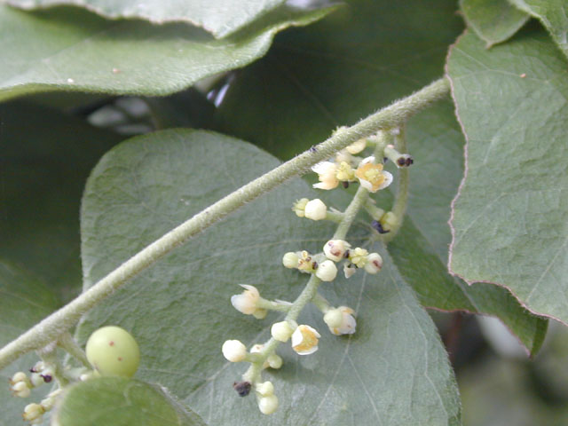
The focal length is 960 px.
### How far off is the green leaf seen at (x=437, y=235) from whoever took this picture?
roughly 125 millimeters

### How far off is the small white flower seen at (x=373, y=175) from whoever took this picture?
roughly 106 millimeters

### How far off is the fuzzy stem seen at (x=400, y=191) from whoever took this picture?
roughly 114 millimeters

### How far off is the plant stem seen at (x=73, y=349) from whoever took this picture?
roughly 99 millimeters

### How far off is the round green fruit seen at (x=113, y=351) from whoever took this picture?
roughly 97 millimeters

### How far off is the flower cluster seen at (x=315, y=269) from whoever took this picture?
roughly 106 millimeters

